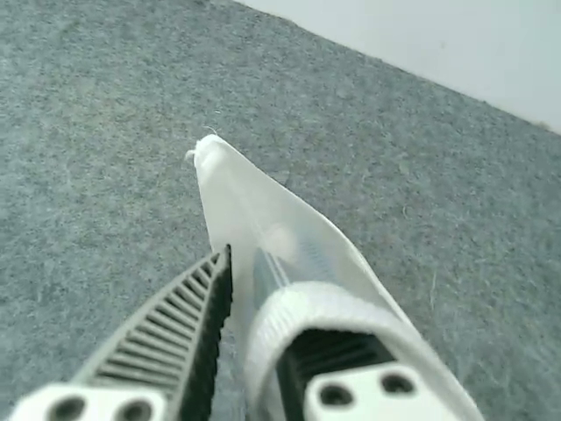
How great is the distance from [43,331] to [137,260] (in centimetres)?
6.5

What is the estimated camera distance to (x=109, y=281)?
0.251 meters

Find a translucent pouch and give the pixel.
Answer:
(263, 219)

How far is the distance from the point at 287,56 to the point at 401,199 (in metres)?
0.174

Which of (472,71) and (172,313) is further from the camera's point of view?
(472,71)

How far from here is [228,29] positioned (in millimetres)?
377

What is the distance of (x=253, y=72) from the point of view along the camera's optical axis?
14.14 inches

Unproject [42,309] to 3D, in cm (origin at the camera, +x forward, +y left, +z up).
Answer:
(23.8, 14.2, -5.6)

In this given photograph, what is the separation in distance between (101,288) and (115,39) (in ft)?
0.739

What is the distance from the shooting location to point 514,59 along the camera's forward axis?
0.372 m

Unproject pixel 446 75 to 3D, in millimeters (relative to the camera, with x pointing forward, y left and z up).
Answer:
(405, -170, 142)

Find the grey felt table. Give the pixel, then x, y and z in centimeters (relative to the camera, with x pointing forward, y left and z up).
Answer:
(88, 132), at (29.9, 14.4, 6.2)

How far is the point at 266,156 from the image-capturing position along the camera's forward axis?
0.319 metres

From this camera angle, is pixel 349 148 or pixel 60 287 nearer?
pixel 60 287

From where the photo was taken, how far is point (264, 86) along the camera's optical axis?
0.353m

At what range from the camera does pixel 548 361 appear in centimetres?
27.3

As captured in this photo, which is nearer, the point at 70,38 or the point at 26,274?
the point at 26,274

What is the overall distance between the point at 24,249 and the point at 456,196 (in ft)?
1.052

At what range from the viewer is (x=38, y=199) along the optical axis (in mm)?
267
